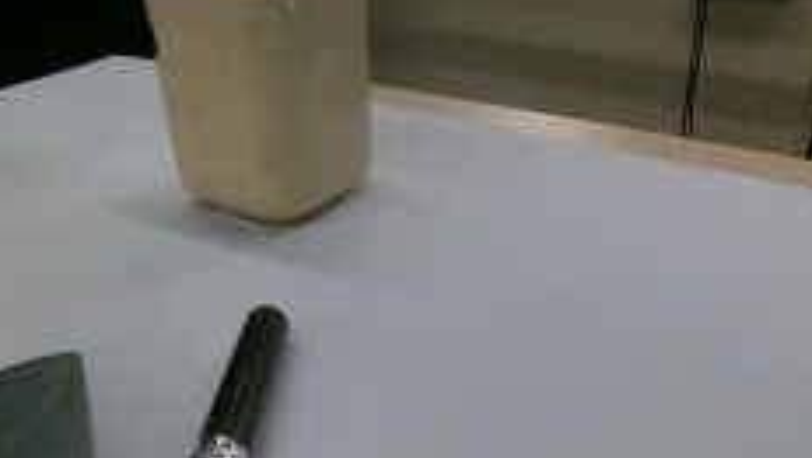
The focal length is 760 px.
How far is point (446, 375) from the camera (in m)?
0.265
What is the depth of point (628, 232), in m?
0.351
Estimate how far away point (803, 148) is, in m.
1.367
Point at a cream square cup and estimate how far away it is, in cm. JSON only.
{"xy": [253, 19], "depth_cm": 31.1}
